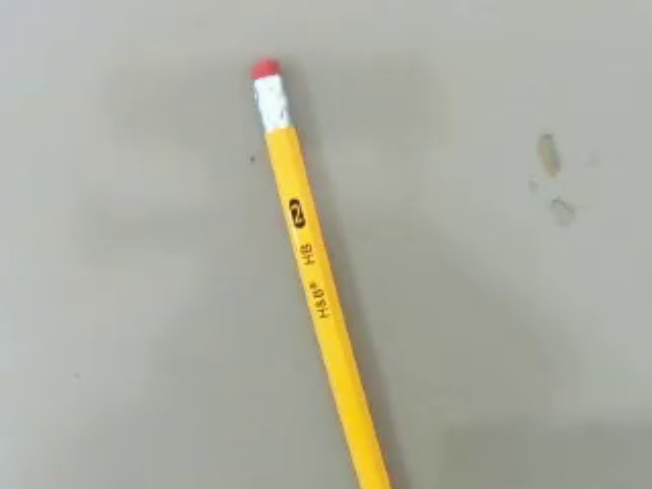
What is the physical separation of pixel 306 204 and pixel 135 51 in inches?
2.46

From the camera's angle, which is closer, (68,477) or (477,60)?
(477,60)

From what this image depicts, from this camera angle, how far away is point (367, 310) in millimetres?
183

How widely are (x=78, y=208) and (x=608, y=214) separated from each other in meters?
0.137

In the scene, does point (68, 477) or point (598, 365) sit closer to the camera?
point (598, 365)

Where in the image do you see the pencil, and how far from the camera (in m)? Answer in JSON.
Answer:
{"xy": [341, 363], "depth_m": 0.179}

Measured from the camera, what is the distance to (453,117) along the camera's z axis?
0.176 meters

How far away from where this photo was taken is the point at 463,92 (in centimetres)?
17.6

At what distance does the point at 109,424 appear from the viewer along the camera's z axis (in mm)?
195

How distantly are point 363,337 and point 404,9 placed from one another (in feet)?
0.270

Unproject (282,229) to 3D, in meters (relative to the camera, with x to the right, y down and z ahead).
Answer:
(-0.011, -0.004, 0.184)

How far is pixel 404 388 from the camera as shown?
7.19 inches

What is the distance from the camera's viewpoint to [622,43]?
169mm

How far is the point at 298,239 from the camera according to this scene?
0.178 meters

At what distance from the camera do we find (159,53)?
0.609 ft

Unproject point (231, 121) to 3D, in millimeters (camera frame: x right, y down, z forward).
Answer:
(-24, -31, 184)

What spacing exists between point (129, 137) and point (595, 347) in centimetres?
13.1
